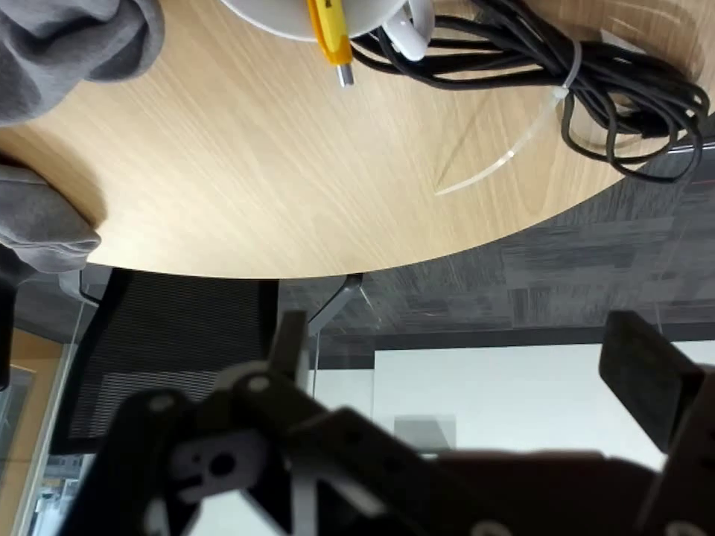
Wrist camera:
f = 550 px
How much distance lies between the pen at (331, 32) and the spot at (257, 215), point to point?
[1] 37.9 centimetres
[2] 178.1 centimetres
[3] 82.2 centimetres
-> 1
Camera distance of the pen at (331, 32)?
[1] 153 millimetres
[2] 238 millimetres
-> 2
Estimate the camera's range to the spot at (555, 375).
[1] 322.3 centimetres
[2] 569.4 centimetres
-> 1
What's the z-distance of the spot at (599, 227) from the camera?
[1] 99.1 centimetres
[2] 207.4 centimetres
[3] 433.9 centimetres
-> 2
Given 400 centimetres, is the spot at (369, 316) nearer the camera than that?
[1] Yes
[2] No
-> 1
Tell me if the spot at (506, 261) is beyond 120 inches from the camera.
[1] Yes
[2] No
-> 2
